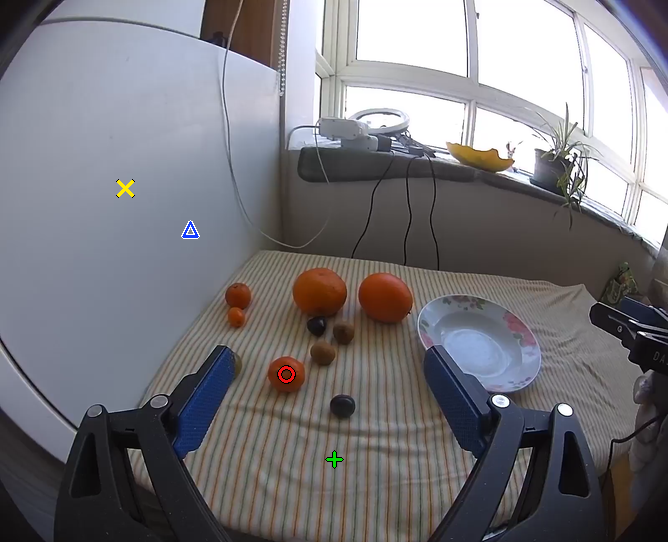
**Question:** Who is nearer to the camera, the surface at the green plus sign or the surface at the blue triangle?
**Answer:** the surface at the green plus sign

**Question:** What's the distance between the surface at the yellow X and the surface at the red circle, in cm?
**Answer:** 24.8 cm

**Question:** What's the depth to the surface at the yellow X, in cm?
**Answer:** 18.0 cm

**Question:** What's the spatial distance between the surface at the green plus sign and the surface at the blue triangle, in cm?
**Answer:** 31.7 cm

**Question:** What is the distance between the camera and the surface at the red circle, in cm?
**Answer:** 24.0 cm

